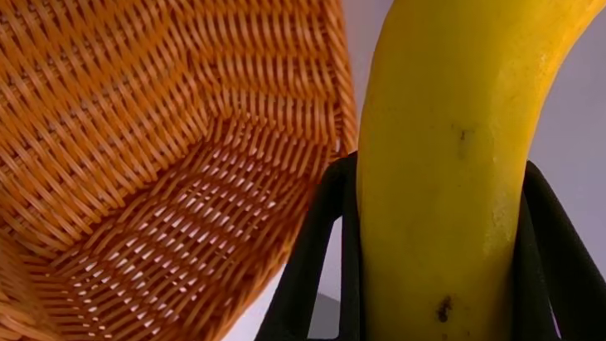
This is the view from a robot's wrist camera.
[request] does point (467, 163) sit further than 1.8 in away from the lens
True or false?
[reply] True
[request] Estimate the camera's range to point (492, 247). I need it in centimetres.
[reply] 8.5
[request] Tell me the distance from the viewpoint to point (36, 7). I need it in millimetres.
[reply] 233
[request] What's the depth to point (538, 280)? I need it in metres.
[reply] 0.082
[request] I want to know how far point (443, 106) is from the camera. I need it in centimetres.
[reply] 8.2
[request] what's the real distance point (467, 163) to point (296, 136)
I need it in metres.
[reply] 0.227
